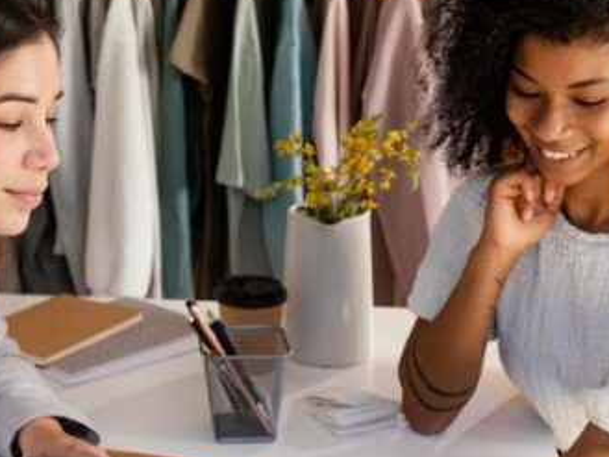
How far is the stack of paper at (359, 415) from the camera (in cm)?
146.4
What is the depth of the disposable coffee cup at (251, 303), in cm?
161.6
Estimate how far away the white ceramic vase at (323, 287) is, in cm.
162.5
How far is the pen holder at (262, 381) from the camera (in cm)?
142.6
